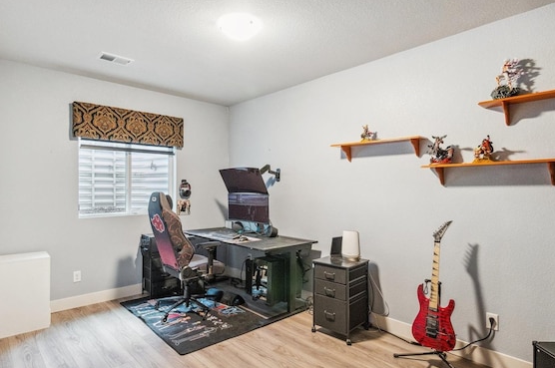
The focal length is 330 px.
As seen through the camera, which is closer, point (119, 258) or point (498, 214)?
point (498, 214)

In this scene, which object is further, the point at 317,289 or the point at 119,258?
the point at 119,258

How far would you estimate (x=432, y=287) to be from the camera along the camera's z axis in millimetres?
2399

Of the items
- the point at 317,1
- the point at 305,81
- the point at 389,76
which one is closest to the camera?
the point at 317,1

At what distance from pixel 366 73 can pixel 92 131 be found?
2971mm

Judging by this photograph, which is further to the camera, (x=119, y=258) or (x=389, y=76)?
(x=119, y=258)

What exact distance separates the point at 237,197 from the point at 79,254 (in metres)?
1.86

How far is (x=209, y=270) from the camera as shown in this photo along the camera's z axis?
128 inches

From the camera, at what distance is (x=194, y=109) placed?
455 cm

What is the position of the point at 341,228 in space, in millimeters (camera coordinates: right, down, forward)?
(674, 470, 3427)

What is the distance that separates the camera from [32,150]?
10.6 ft

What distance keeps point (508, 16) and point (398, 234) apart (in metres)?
1.86

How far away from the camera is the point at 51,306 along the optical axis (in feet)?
10.9

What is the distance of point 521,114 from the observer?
2.33 m

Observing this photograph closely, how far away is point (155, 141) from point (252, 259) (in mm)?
1900

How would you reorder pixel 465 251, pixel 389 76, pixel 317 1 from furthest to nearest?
pixel 389 76
pixel 465 251
pixel 317 1

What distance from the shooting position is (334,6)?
221cm

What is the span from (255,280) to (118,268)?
161 cm

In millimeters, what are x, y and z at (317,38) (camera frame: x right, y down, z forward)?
(331, -1195, 2675)

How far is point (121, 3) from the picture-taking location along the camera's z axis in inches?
84.4

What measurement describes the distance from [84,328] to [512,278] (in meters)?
3.56

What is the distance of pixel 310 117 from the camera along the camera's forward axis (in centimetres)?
375

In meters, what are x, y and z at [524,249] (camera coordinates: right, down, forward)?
(1.72, 0.46, 2.31)
